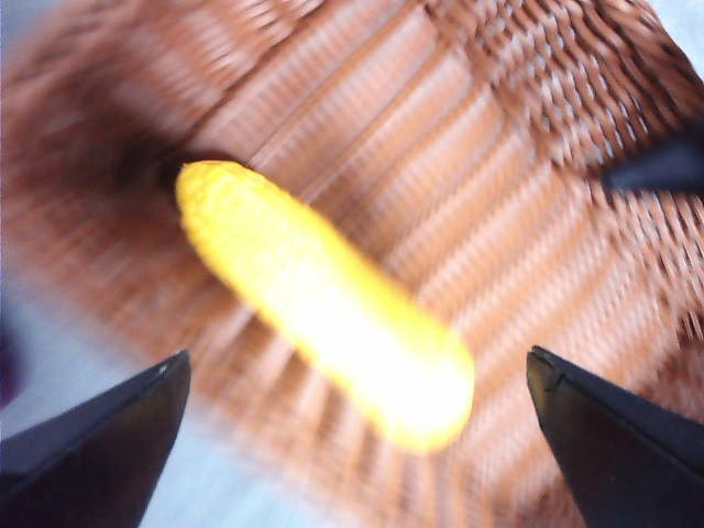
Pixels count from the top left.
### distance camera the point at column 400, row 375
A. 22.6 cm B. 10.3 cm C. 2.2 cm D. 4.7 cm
A. 22.6 cm

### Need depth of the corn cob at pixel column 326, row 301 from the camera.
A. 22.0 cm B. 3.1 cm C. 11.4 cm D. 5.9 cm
A. 22.0 cm

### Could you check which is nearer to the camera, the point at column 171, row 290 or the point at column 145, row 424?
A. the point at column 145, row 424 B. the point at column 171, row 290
A. the point at column 145, row 424

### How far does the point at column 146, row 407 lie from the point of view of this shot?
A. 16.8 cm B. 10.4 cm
B. 10.4 cm

